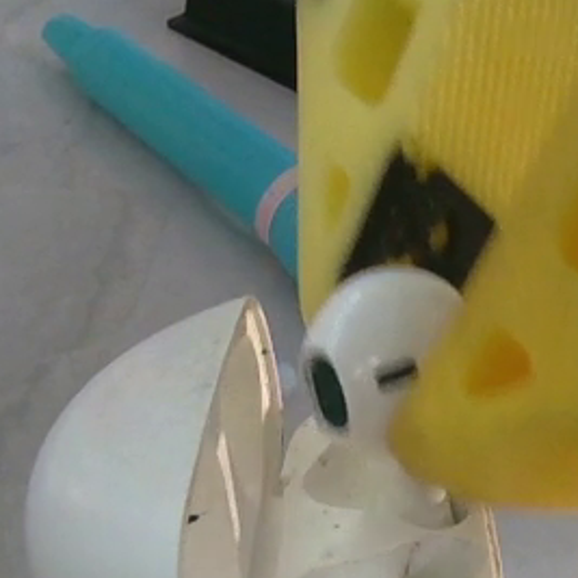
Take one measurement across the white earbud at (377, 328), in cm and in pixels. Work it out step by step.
True size ~ 1.5 cm
Endpoints: (326, 425), (409, 268)
Size in the image = sqrt((409 - 326)**2 + (425 - 268)**2) = 178 px
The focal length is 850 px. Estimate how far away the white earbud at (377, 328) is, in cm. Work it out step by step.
Distance = focal length * true size / size in the image = 850 * 1.5 / 178 = 7.2 cm
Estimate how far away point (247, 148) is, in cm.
33.5
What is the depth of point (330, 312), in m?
0.067
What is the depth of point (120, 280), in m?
0.313
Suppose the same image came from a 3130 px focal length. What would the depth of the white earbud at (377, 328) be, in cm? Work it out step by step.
Distance = focal length * true size / size in the image = 3130 * 1.5 / 178 = 26.4 cm
